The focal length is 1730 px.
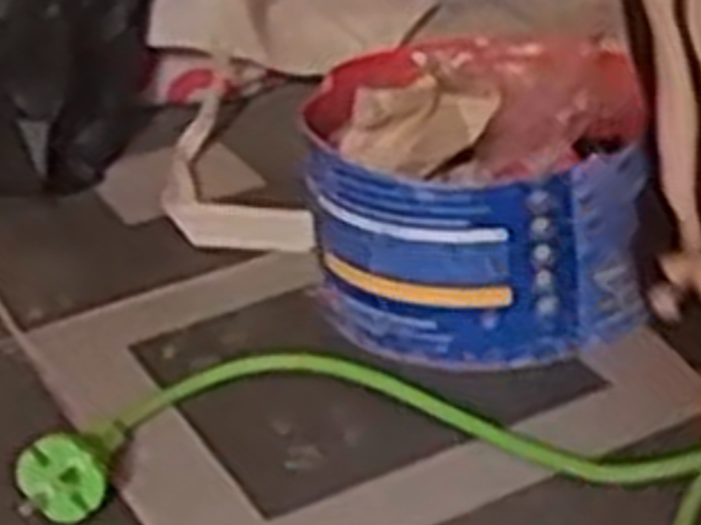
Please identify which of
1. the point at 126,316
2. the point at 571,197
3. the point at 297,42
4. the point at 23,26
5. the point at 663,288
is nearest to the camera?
the point at 663,288

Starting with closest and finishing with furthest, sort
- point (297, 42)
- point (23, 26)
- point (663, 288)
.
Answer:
point (663, 288), point (23, 26), point (297, 42)

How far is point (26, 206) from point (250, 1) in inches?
8.10

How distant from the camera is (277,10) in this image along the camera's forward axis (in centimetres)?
115.4

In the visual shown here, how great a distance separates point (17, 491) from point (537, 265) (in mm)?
246

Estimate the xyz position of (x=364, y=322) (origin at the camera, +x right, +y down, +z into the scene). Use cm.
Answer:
(0.7, 2.9, 84.2)

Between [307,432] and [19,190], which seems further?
[19,190]

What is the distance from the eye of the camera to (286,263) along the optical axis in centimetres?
93.9

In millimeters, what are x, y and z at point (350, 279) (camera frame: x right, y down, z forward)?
(0, 8, 835)

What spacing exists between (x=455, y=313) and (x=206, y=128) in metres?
0.325

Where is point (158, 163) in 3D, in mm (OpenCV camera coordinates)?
(-115, -60, 1058)

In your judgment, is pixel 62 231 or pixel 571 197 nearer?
pixel 571 197

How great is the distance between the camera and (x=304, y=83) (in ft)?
3.767

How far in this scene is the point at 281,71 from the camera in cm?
113.9

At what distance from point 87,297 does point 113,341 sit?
0.150ft

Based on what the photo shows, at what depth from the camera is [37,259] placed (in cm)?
95.8

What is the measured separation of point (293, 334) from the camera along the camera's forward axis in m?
0.865

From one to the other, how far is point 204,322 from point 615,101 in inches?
9.38

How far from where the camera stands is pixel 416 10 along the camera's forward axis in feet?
4.016

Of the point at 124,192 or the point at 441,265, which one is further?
the point at 124,192

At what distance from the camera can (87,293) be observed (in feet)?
3.056

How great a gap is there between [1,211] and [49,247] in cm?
7.2

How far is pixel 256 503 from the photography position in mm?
752
